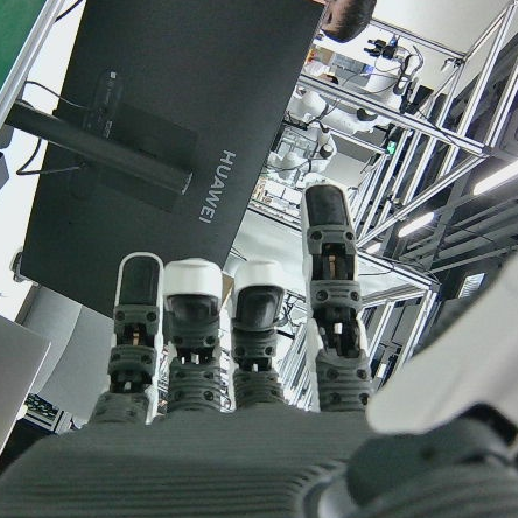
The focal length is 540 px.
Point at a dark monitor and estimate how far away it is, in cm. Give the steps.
Location: (183, 77)
Edge pixels: (58, 107), (258, 174)
Size in the image = √((258 - 58)² + (174 - 107)²) = 211 px
True size ≈ 31.1 cm
Depth = focal length · true size / size in the image = 540 · 31.1 / 211 = 79.6 cm
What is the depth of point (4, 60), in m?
0.32
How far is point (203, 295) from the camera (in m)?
0.20
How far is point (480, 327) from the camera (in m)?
0.08
